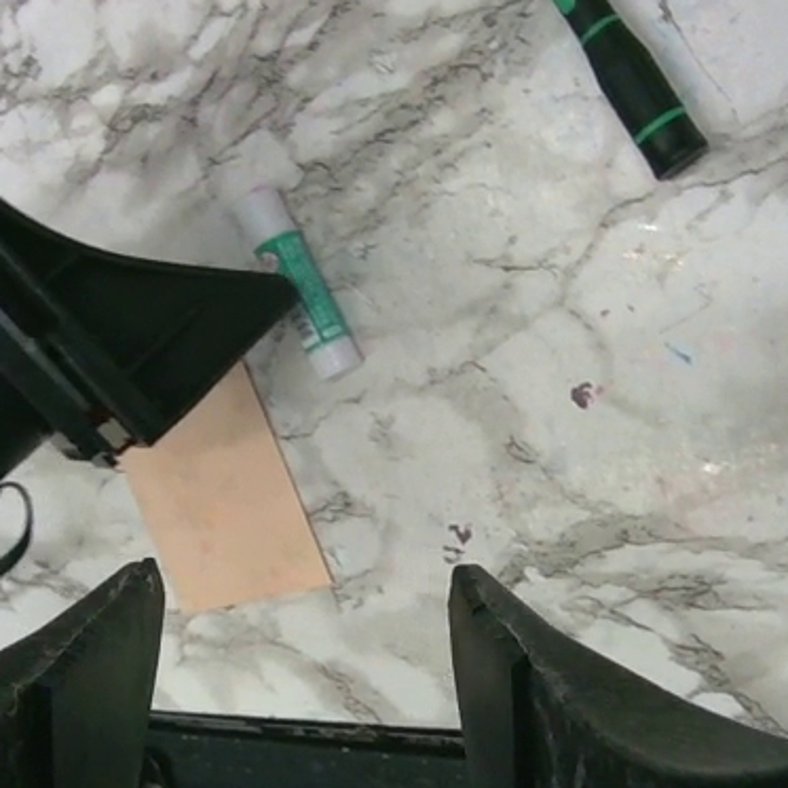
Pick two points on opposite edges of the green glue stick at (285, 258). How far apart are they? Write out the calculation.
Actual size ≈ 8.6 cm
Edges: (252, 193), (344, 372)
Size in pixels = √((344 - 252)² + (372 - 193)²) = 201 px
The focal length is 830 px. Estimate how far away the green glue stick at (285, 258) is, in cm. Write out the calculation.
Distance from the camera = focal length × actual size / size in pixels = 830 × 8.6 / 201 = 35.5 cm
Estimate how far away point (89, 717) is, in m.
0.10
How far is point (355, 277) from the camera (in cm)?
33.5
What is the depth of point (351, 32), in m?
0.30
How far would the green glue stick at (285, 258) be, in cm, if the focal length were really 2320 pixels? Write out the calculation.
Distance from the camera = focal length × actual size / size in pixels = 2320 × 8.6 / 201 = 99.3 cm
